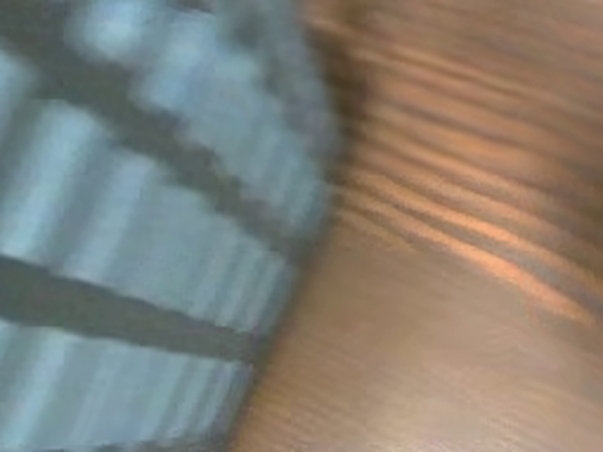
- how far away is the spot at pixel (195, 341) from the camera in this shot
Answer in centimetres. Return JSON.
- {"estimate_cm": 22.3}
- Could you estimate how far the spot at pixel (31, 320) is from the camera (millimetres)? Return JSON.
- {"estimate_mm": 142}
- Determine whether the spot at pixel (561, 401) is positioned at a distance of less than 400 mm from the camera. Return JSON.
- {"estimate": true}
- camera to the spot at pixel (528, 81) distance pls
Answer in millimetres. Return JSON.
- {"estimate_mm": 309}
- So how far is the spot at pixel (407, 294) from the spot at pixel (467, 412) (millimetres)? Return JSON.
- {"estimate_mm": 51}
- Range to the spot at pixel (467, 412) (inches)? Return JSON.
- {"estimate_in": 11.0}
